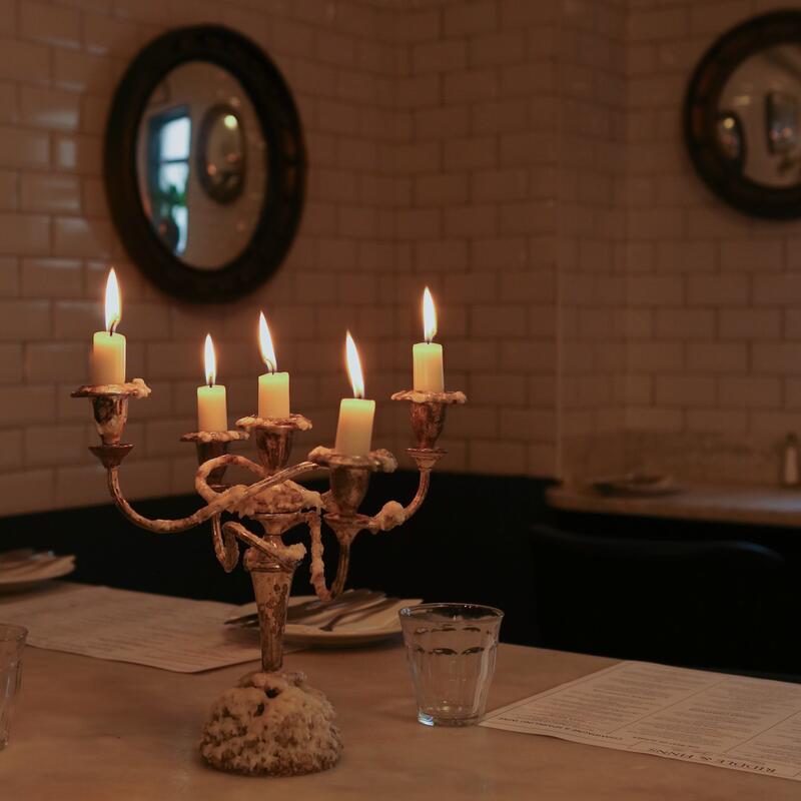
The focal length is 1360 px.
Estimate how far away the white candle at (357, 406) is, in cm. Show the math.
Opposite edges: (350, 333), (339, 454)
Actual size: about 10.2 cm
Size in the image = sqrt((350 - 339)^2 + (454 - 333)^2) = 121 px
Depth = focal length * actual size / size in the image = 1360 * 10.2 / 121 = 114.6 cm
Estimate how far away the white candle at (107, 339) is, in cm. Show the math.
Opposite edges: (110, 268), (110, 387)
Actual size: about 10.6 cm
Size in the image = 387 - 268 = 119 px
Depth = focal length * actual size / size in the image = 1360 * 10.6 / 119 = 121.1 cm
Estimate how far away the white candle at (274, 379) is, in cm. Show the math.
Opposite edges: (263, 313), (263, 418)
Actual size: about 9.8 cm
Size in the image = 418 - 313 = 105 px
Depth = focal length * actual size / size in the image = 1360 * 9.8 / 105 = 126.9 cm
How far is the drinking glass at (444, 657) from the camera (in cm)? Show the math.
Opposite edges: (450, 602), (450, 726)
Actual size: about 12.4 cm
Size in the image = 726 - 602 = 124 px
Depth = focal length * actual size / size in the image = 1360 * 12.4 / 124 = 136.0 cm
